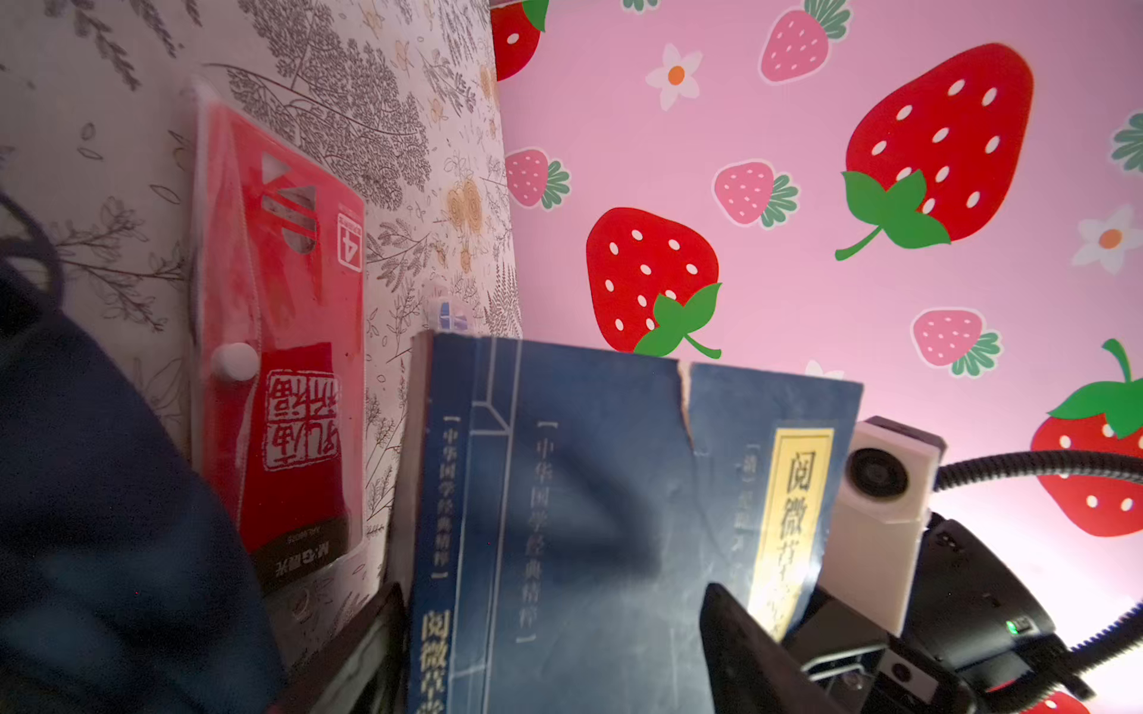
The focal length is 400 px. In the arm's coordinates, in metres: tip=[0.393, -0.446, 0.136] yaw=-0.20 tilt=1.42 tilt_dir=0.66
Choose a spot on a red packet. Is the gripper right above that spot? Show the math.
Red packet: at (285, 345)
Going straight down, the gripper lands at: (551, 605)
Offset right in the picture ≈ 0.012 m (as if seen from straight overhead; perspective puts the point's pixel left of the landing spot)
Offset up in the picture ≈ 0.081 m
Picture right, in the arm's axes = (cos(yaw), sin(yaw)) = (cos(-0.20), sin(-0.20)) = (0.980, -0.199)
Picture up, in the arm's axes = (-sin(yaw), cos(yaw)) = (0.199, 0.980)
Move = offset right × picture right + offset up × picture up = 0.012 × (0.980, -0.199) + 0.081 × (0.199, 0.980) = (0.028, 0.077) m
Target = tip + move = (0.393, -0.446) + (0.028, 0.077) = (0.421, -0.369) m
Length of the move = √(0.028² + 0.077²) = 0.082 m
Lined up (within 0.02 m)? 0.082 ≥ 0.02, so no
